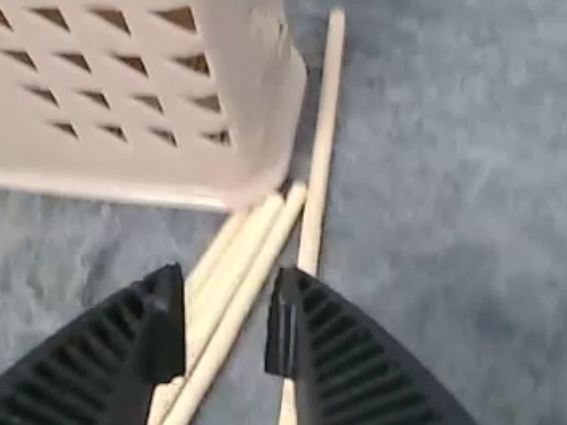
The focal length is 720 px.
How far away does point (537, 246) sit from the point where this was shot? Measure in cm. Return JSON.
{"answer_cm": 21.3}
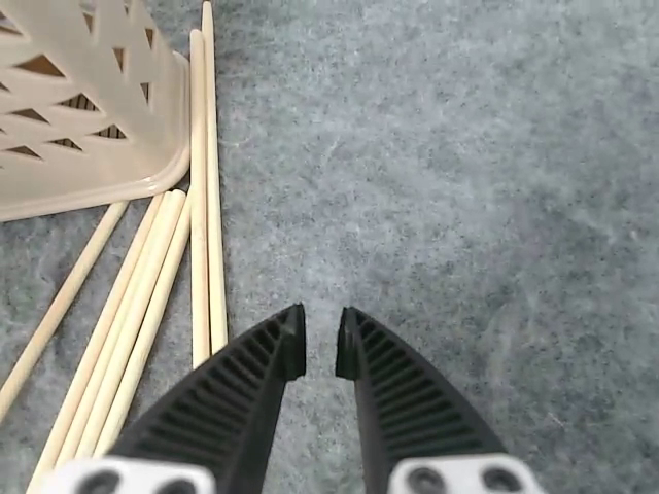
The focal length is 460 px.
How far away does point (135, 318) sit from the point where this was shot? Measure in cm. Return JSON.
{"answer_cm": 17.1}
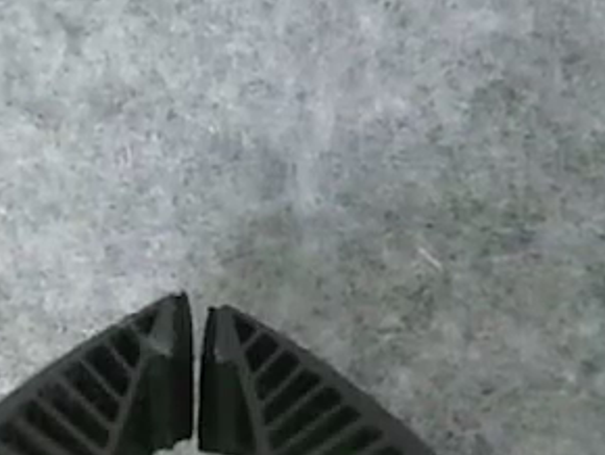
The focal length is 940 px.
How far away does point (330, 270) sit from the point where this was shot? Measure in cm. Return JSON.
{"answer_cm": 14.6}
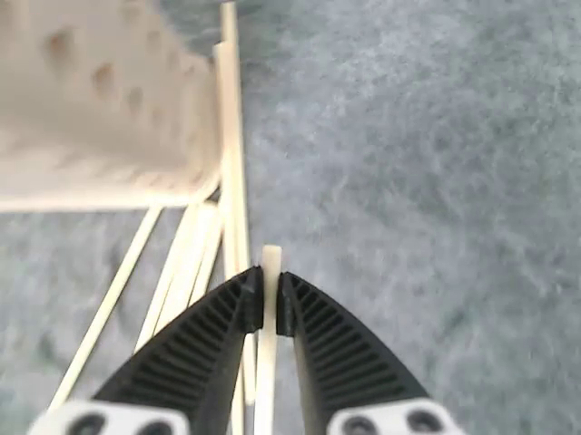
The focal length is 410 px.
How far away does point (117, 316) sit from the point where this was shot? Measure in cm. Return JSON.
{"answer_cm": 20.7}
